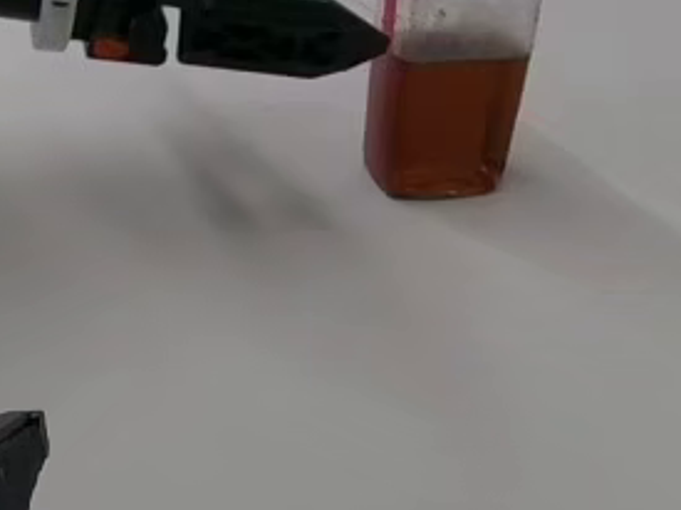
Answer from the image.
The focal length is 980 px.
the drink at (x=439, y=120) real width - 57 mm
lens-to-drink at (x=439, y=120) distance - 371 mm
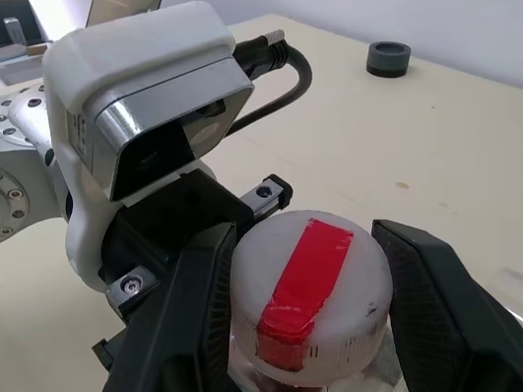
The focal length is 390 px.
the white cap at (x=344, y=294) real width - 34 mm
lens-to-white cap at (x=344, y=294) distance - 81 mm
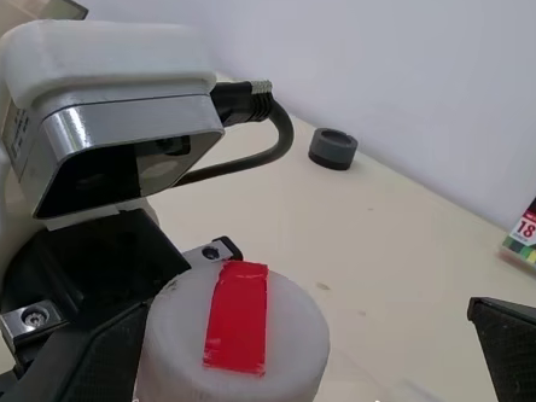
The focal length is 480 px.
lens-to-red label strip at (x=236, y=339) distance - 97 mm
